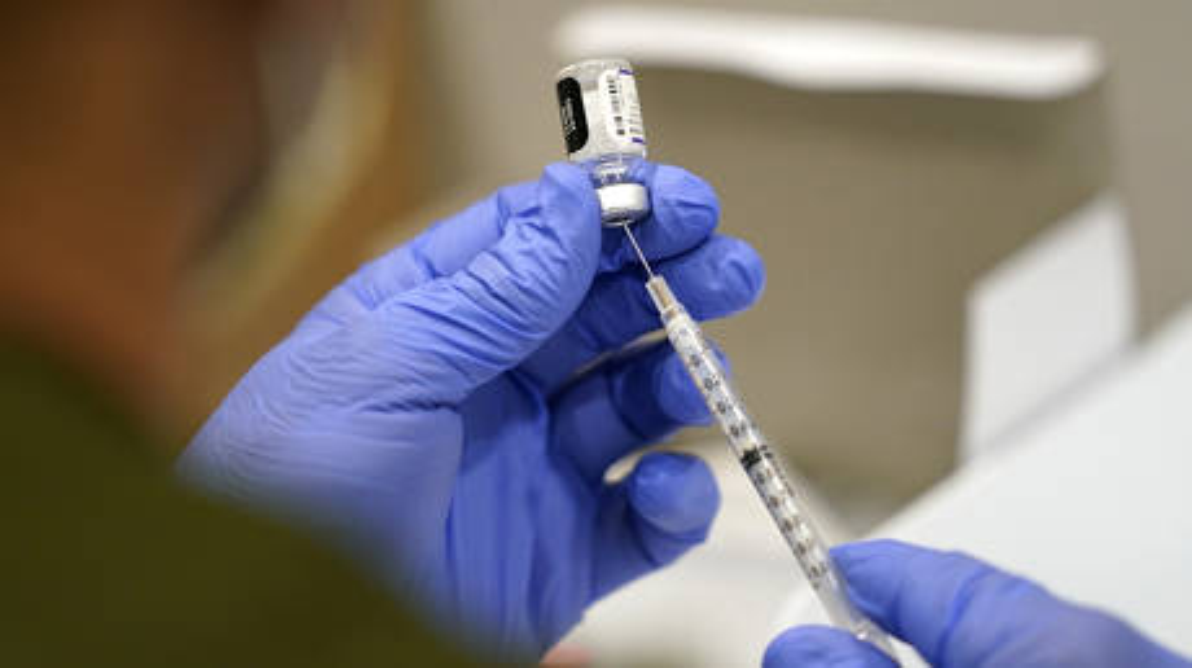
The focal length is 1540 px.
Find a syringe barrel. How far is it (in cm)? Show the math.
Position in the image: (763, 467)
Edges: (651, 280), (890, 656)
Apparent span = sqrt((890 - 651)^2 + (656 - 280)^2) = 446 px
Actual span: about 9.1 cm
Depth = focal length * actual span / apparent span = 1540 * 9.1 / 446 = 31.4 cm
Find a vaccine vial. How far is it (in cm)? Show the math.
Position in the image: (607, 135)
Edges: (589, 60), (628, 223)
Apparent span = sqrt((628 - 589)^2 + (223 - 60)^2) = 168 px
Actual span: about 3.4 cm
Depth = focal length * actual span / apparent span = 1540 * 3.4 / 168 = 31.2 cm
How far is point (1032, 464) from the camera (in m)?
0.389
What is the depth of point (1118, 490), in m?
0.378
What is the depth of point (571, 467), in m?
0.375
